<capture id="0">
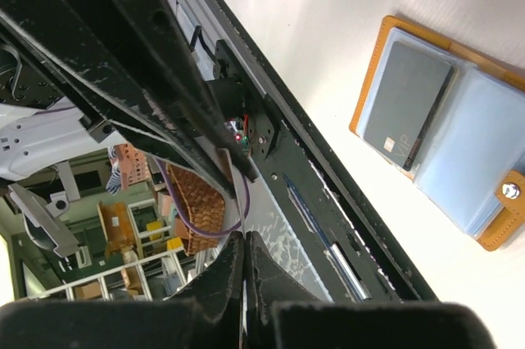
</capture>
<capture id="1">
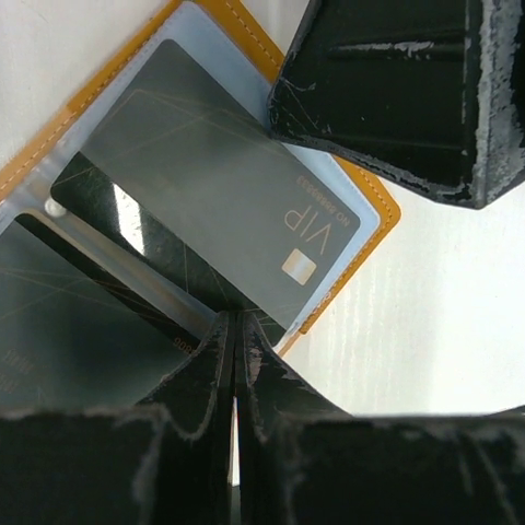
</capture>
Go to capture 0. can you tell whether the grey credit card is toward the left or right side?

right

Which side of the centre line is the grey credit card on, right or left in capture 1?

left

